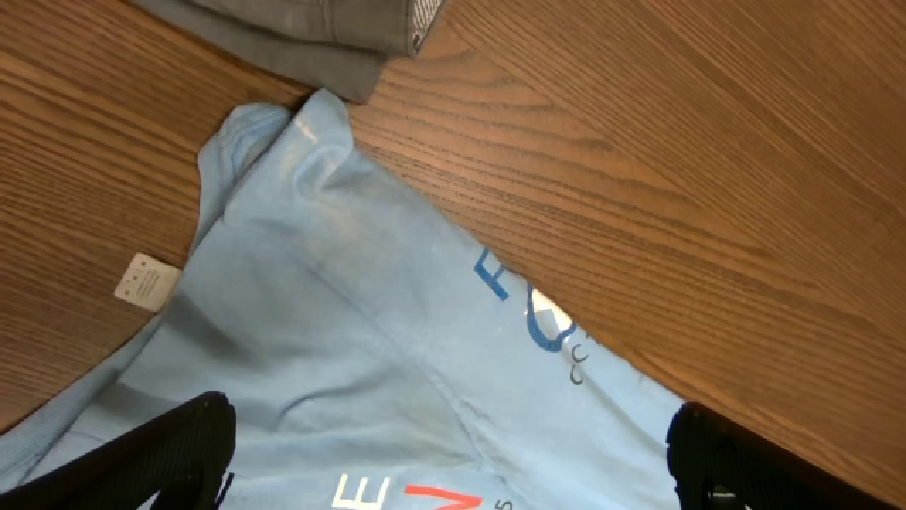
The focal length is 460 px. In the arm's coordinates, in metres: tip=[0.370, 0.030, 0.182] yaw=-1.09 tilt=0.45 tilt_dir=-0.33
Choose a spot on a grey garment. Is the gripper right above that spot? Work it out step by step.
Grey garment: at (341, 70)
Spot straight below the gripper: (349, 267)
Gap right in the image ≈ -0.004 m
Gap up in the image ≈ 0.105 m
Image right, in the arm's axes = (cos(yaw), sin(yaw)) = (cos(-1.09), sin(-1.09)) = (0.462, -0.887)
Image up, in the arm's axes = (-sin(yaw), cos(yaw)) = (0.887, 0.462)
Move = gap right × image right + gap up × image up = -0.004 × (0.462, -0.887) + 0.105 × (0.887, 0.462) = (0.091, 0.052) m
Goal = tip + move = (0.370, 0.030) + (0.091, 0.052) = (0.461, 0.082) m
Distance to move = √(0.091² + 0.052²) = 0.105 m
Lined up (within 0.02 m)? 0.105 ≥ 0.02, so no
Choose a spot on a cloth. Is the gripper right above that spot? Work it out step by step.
Cloth: at (426, 391)
Spot straight below the gripper: (349, 267)
Gap right in the image ≈ 0.048 m
Gap up in the image ≈ -0.085 m
Image right, in the arm's axes = (cos(yaw), sin(yaw)) = (cos(-1.09), sin(-1.09)) = (0.462, -0.887)
Image up, in the arm's axes = (-sin(yaw), cos(yaw)) = (0.887, 0.462)
Move = gap right × image right + gap up × image up = 0.048 × (0.462, -0.887) + (-0.085) × (0.887, 0.462) = (-0.053, -0.082) m
Goal = tip + move = (0.370, 0.030) + (-0.053, -0.082) = (0.317, -0.052) m
Distance to move = √((-0.053)² + (-0.082)²) = 0.098 m
Lined up (within 0.02 m)? 0.098 ≥ 0.02, so no
